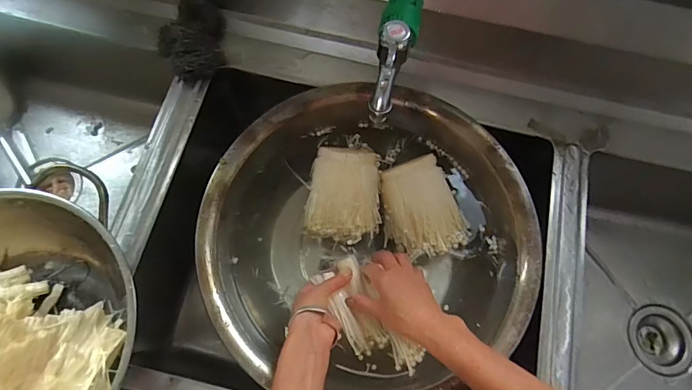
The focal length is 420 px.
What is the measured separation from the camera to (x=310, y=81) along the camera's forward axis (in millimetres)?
599

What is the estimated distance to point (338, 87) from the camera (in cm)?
56.4

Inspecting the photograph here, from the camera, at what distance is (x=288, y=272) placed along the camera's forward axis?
0.609 meters

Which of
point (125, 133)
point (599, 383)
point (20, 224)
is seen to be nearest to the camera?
point (20, 224)

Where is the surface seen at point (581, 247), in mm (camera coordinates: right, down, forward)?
(297, 66, 525)

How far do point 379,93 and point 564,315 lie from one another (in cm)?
35.1

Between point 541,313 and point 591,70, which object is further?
point 591,70

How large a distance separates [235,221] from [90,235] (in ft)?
0.558

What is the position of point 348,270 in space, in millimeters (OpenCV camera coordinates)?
(3, 98, 543)

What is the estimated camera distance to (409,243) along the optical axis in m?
0.575

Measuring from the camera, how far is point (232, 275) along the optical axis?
21.30 inches

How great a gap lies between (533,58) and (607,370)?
0.501m

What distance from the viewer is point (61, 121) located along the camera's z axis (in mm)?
748

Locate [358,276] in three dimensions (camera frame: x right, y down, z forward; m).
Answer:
(0.016, 0.108, 0.551)

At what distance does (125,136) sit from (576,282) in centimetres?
75.7

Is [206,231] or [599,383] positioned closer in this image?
[206,231]

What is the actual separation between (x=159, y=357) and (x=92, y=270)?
0.561ft

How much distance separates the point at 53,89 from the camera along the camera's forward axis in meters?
0.752

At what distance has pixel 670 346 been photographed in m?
0.696

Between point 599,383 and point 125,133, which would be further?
point 125,133

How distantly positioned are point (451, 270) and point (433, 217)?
9.0 centimetres

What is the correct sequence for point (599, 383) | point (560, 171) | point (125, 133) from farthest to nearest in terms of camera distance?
point (125, 133) → point (599, 383) → point (560, 171)

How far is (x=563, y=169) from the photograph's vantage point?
550 millimetres
